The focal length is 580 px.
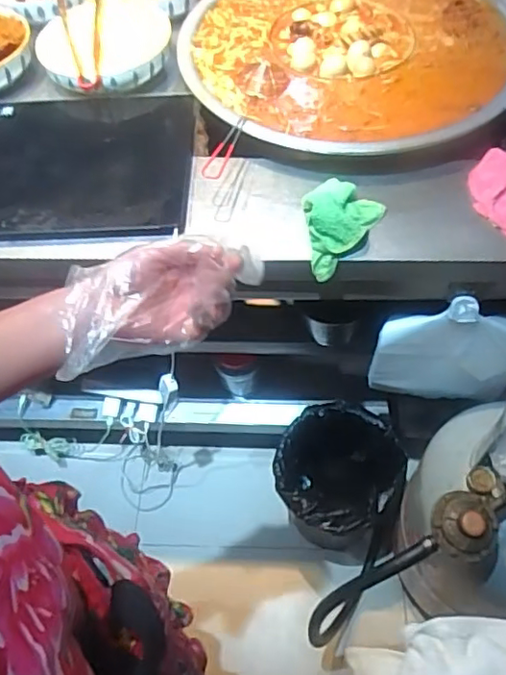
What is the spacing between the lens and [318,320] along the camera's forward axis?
99.7 cm

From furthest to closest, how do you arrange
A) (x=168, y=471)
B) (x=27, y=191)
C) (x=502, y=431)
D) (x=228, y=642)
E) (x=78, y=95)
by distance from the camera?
(x=168, y=471)
(x=228, y=642)
(x=78, y=95)
(x=27, y=191)
(x=502, y=431)

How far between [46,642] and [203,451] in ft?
3.908

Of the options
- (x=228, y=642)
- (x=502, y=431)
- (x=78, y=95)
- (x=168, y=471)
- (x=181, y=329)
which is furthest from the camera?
(x=168, y=471)

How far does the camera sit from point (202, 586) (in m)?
1.317

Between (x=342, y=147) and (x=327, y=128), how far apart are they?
0.052 meters

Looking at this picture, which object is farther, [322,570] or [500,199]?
[322,570]

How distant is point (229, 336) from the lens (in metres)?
1.097

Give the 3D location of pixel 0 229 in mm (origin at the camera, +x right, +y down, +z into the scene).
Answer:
(-348, -150, 799)

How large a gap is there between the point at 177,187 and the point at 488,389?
601 millimetres

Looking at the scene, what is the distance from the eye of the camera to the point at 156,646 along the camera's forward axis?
42.4 centimetres

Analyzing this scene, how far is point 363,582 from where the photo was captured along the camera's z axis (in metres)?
0.791

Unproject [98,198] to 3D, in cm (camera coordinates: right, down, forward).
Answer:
(-21.8, -19.7, 81.0)

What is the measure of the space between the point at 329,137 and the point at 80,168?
37.5 centimetres

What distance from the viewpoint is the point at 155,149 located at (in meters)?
0.891

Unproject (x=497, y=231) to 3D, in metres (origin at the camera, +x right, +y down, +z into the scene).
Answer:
(0.330, -0.143, 0.764)

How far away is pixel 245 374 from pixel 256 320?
0.159 meters

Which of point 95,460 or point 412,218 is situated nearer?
point 412,218

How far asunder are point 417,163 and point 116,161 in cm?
45.4

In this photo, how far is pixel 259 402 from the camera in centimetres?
130.2

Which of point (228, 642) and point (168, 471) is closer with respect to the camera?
point (228, 642)

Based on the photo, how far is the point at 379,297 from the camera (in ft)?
2.767

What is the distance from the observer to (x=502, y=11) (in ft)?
3.175
